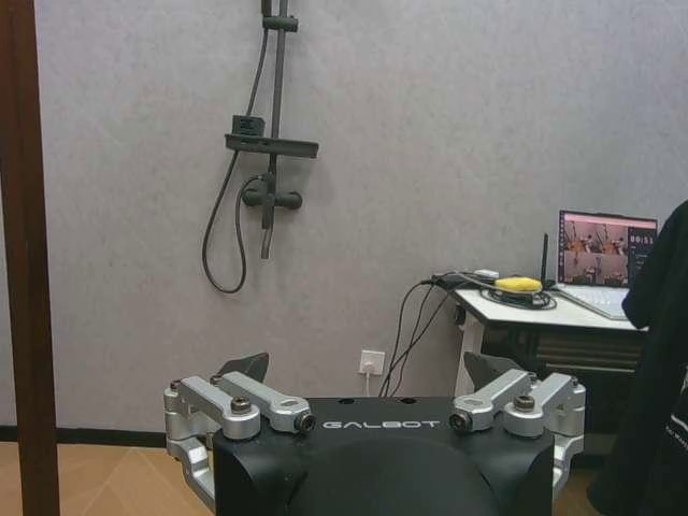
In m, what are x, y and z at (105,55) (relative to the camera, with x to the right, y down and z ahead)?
(-0.751, -0.653, 1.308)

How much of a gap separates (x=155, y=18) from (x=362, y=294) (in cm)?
109.9

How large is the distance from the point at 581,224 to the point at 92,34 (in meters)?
1.620

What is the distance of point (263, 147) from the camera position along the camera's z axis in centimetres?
126.3

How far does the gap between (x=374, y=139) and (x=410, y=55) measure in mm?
285

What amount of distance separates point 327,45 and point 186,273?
0.880 metres

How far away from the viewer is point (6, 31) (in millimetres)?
556

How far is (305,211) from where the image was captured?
142.6cm

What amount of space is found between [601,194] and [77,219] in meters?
1.787

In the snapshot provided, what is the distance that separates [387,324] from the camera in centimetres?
151.3

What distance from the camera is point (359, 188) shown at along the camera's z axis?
55.94 inches

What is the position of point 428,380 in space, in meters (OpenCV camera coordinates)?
(0.302, 0.426, 1.551)

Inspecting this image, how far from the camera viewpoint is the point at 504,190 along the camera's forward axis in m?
1.445

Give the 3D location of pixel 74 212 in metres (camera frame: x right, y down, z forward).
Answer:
(-0.900, -0.171, 1.390)

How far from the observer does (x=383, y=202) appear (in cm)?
143.3

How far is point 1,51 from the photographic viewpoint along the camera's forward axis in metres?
0.562

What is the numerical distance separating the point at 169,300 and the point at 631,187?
1.656 meters

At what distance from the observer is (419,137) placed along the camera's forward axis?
4.588ft
